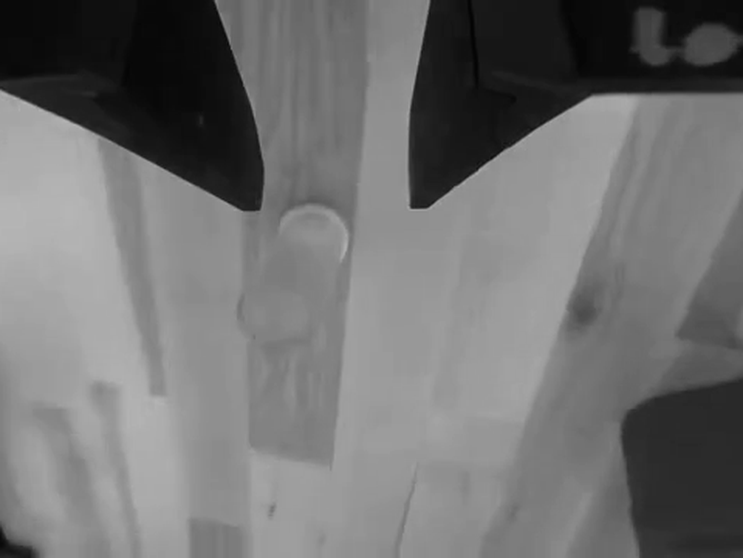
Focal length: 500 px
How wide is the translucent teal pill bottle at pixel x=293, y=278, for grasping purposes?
My estimate is 2.2 cm.
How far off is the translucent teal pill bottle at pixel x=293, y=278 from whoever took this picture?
Around 14.9 cm.
